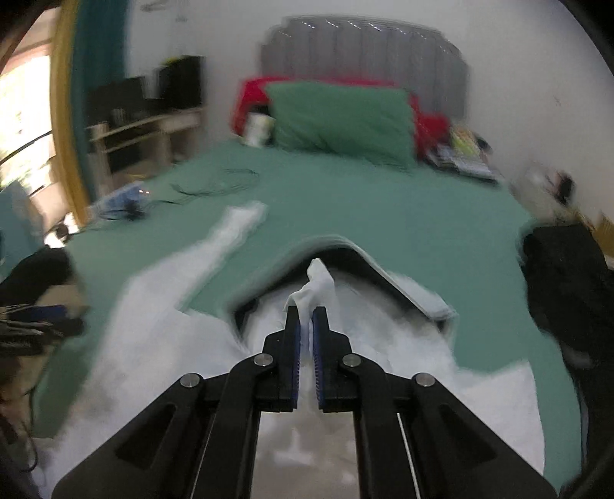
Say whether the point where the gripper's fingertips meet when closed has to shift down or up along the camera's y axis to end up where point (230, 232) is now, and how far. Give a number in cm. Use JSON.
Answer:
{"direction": "up", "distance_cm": 7.8}

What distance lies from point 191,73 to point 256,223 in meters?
1.610

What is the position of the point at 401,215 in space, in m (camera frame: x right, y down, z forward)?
(0.223, -0.090, 0.513)

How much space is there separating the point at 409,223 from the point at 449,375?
35.8 centimetres

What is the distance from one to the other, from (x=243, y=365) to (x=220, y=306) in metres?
0.248

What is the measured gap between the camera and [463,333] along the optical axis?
0.256 metres

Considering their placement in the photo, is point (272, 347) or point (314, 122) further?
point (314, 122)

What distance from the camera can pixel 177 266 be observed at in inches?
14.02

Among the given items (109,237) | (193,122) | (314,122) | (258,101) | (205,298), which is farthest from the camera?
(193,122)

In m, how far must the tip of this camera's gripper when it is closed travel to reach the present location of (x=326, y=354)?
0.045

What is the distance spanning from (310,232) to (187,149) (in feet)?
5.620

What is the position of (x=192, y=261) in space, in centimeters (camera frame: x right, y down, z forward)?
(-19.2, 1.1, 36.6)

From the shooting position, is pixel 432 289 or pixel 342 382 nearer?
pixel 342 382

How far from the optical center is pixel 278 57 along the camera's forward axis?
3.963ft

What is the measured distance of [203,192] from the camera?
2.030 ft

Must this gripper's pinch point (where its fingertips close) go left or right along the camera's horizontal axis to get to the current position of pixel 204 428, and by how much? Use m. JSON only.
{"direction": "left", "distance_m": 0.032}

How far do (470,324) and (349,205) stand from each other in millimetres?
375

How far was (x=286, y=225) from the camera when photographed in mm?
466

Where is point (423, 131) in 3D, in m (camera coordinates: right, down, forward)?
(0.534, -0.556, 0.870)

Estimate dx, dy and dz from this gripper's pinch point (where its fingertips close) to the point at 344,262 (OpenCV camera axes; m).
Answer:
(0.039, -0.028, 0.119)

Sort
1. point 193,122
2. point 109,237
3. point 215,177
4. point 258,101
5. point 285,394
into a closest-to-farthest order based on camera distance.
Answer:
point 285,394 → point 109,237 → point 215,177 → point 258,101 → point 193,122

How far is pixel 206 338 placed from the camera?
0.806 ft

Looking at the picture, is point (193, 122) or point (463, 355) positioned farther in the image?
point (193, 122)

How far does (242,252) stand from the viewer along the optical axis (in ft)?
1.297

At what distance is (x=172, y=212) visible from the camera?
0.529 metres

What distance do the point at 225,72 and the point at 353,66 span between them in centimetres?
95.6

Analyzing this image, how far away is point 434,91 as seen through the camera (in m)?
1.106
